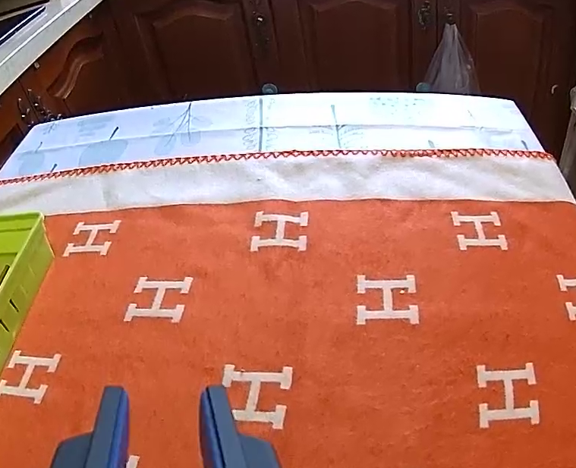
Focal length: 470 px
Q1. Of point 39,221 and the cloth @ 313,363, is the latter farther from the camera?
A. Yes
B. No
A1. B

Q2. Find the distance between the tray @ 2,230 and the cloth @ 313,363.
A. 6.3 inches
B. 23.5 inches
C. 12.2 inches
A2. C

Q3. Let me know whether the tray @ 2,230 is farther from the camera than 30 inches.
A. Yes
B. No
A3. B

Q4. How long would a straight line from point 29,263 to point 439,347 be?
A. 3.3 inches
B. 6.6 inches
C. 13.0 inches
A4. C

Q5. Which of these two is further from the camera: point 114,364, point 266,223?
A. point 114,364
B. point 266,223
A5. B

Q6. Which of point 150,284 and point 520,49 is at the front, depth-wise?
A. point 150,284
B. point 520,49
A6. A

